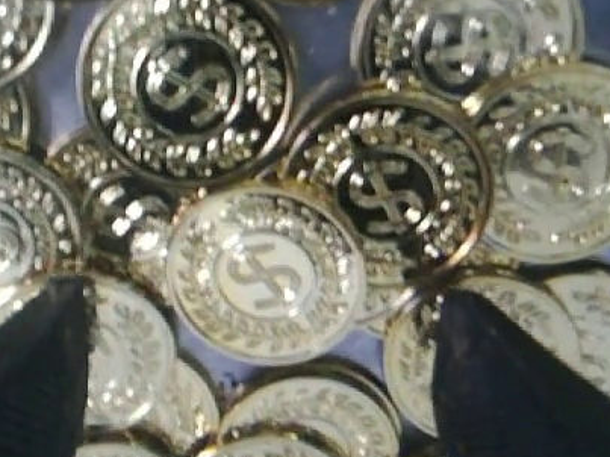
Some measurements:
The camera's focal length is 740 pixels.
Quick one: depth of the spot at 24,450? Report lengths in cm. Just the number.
9.4
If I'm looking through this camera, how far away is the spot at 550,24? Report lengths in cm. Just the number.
11.4
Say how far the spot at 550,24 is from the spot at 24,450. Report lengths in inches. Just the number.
3.7
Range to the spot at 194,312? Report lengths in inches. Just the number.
5.2
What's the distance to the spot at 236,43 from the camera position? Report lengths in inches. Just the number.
4.5
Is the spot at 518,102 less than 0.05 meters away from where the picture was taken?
no
